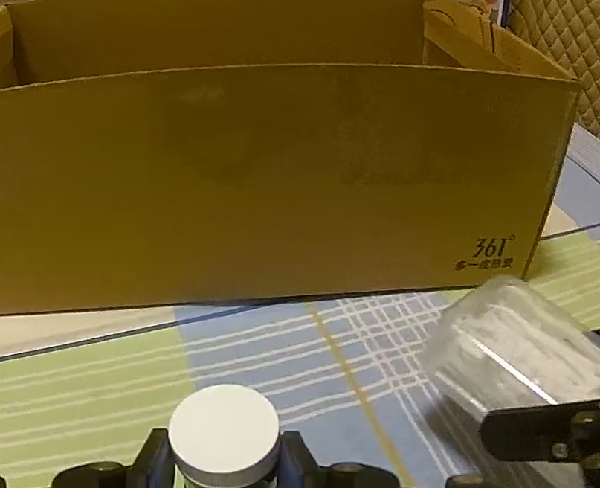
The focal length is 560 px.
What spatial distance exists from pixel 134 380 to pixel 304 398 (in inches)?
3.14

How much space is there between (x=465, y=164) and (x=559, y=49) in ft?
2.253

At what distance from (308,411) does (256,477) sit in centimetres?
10.7

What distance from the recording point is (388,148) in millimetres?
245

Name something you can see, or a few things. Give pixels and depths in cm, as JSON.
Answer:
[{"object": "cardboard box", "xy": [229, 184], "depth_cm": 24.5}, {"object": "white-lidded jar", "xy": [225, 461], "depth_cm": 13.1}]

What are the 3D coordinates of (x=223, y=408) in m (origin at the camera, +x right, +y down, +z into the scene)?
(-0.020, 0.044, 0.144)

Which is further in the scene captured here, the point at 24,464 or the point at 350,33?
the point at 350,33

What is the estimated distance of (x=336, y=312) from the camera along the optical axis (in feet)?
0.954

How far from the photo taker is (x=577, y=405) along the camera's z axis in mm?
147

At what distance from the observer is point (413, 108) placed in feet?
0.770

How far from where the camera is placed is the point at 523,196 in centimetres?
27.5

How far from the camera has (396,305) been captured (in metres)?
0.299

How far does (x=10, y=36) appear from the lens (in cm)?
35.1

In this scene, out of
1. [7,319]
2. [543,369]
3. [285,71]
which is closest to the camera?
[543,369]

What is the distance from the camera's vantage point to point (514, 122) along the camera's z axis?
0.246m

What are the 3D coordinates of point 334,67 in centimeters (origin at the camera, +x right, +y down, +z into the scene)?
(1.5, -7.2, 21.8)

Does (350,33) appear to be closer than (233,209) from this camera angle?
No

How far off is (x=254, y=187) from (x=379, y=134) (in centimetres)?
6.1
